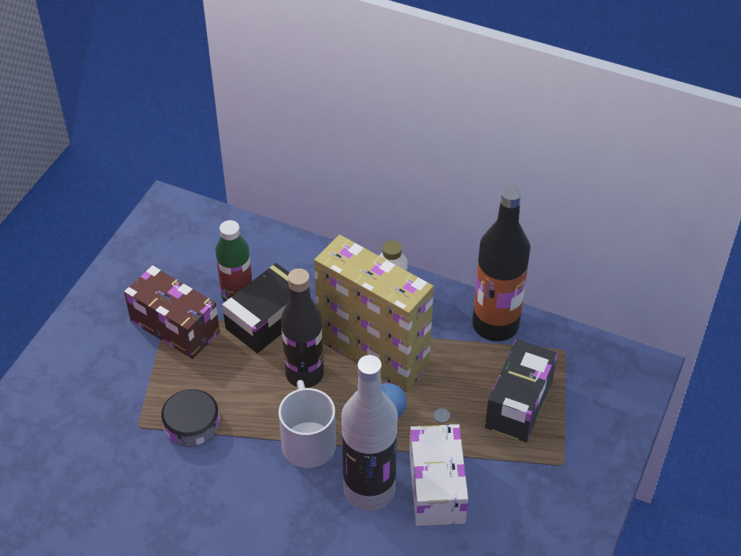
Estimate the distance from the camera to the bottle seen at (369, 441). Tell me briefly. Close to 1.74 metres.
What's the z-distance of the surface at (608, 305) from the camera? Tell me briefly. Looks like 2.41 metres.
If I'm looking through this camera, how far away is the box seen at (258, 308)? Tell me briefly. The camera is 2.04 metres from the box seen at (258, 308).
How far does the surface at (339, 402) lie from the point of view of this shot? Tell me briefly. Its depth is about 2.00 metres.
